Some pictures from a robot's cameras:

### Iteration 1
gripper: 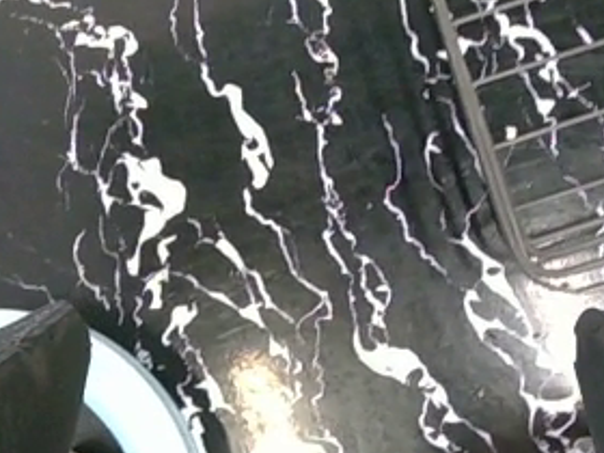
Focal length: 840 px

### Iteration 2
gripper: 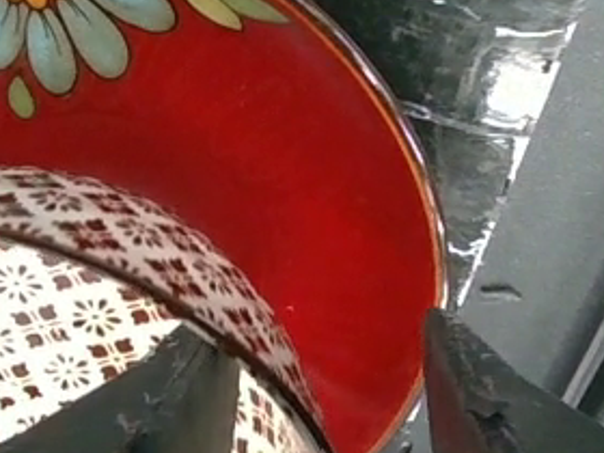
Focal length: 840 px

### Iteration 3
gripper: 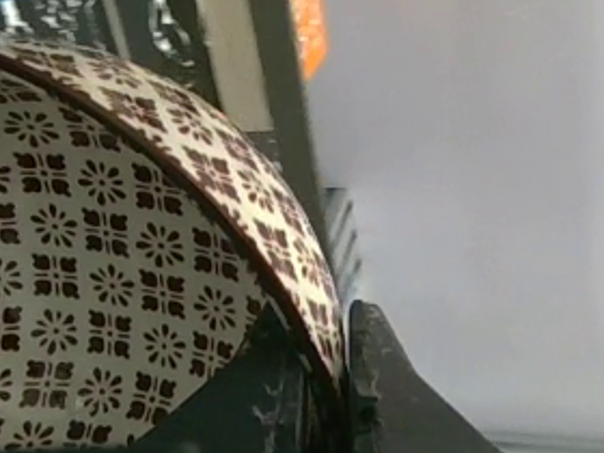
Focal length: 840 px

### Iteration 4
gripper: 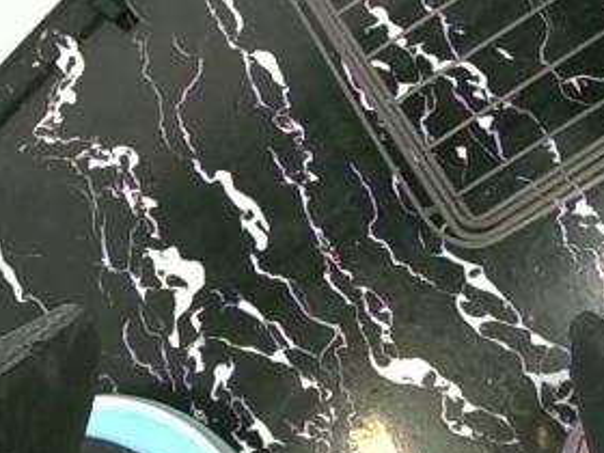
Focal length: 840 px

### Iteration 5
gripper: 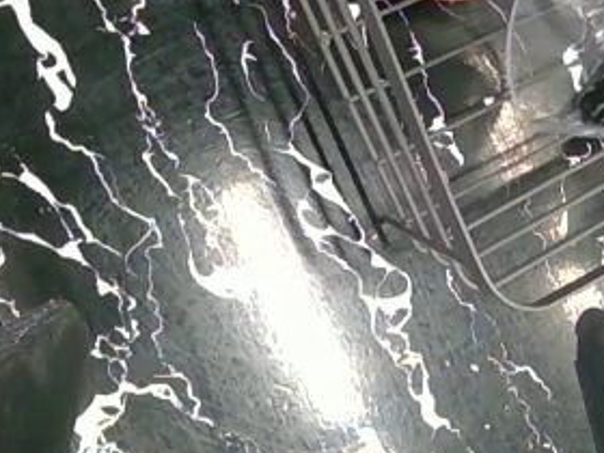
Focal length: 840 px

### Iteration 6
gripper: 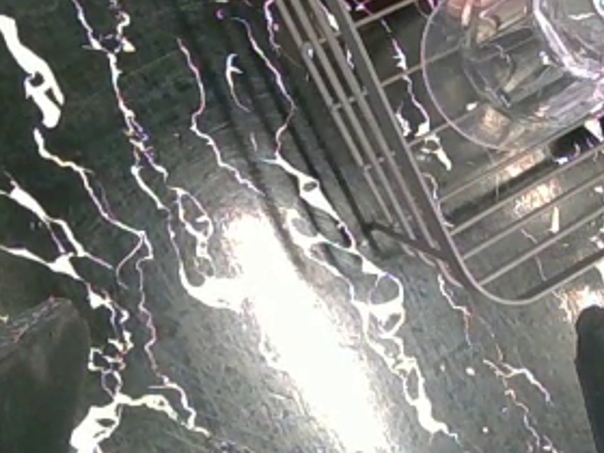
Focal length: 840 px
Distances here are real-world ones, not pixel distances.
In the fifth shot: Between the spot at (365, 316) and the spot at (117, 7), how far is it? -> 18 cm.
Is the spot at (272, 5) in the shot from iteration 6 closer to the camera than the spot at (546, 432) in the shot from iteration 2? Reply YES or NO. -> NO.
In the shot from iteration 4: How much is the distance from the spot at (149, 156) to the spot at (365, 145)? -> 13 cm.
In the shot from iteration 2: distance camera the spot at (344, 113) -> 15 cm.
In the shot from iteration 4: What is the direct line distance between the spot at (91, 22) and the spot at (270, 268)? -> 19 cm.
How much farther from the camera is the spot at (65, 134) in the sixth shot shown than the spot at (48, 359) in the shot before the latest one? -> 24 cm.
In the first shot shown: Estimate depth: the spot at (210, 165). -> 41 cm.
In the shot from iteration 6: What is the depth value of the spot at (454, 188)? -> 42 cm.
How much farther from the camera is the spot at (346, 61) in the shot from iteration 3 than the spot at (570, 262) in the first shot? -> 19 cm.
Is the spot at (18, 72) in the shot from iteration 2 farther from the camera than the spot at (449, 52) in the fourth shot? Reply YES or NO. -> NO.
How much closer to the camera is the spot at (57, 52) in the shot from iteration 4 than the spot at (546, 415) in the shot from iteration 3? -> 22 cm.
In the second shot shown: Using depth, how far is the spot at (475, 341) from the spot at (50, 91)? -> 9 cm.
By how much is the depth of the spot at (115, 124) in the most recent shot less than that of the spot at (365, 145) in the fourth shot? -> 9 cm.
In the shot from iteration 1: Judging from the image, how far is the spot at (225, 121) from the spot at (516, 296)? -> 16 cm.
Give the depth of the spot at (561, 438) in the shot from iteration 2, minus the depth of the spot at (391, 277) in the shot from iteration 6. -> -32 cm.
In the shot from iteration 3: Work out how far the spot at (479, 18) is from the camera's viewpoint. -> 54 cm.
